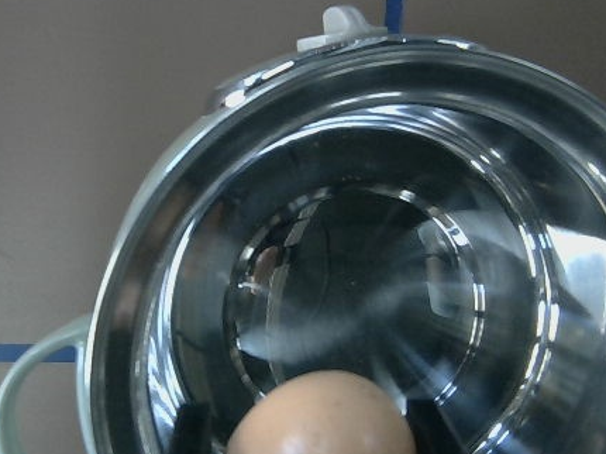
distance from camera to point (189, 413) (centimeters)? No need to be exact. 15 centimeters
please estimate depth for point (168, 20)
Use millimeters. 342 millimeters
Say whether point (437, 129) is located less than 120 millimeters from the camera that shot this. Nope
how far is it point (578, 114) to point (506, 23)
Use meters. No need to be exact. 0.15 meters
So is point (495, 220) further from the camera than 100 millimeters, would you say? Yep
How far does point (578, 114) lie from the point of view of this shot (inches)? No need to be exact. 10 inches
